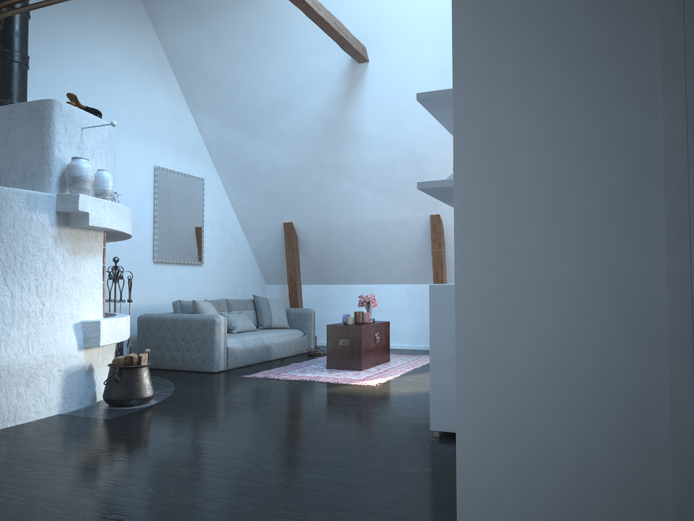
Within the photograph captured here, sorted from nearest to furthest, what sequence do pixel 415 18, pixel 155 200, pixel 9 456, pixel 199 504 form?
pixel 199 504 → pixel 9 456 → pixel 415 18 → pixel 155 200

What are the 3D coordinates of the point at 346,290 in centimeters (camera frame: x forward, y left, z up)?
(928, 1, -46)

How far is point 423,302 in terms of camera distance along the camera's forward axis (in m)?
8.78

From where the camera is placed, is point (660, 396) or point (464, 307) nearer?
point (660, 396)

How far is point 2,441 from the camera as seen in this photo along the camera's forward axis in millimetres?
3531

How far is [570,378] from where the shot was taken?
3.97 ft

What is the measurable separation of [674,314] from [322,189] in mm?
7414

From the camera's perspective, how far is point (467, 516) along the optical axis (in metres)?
1.55

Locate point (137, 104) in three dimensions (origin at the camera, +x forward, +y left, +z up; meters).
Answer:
(7.19, 2.51, 1.87)

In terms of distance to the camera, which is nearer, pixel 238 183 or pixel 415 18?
pixel 415 18

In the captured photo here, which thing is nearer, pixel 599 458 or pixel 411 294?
pixel 599 458

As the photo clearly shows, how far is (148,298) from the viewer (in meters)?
7.30

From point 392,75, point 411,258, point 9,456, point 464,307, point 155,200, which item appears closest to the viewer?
point 464,307

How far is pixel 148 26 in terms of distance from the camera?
7388 millimetres

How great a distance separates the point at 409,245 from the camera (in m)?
8.42

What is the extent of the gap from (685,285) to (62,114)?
15.1 feet

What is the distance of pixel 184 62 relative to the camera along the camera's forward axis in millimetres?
7663

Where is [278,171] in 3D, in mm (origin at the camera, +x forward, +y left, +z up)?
(8302, 950, 1222)

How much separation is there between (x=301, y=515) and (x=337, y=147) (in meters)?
5.93

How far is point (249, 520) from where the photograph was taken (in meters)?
2.33

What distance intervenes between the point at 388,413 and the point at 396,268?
15.0 feet

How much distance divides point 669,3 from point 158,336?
6.36 metres

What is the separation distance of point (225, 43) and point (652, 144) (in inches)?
277
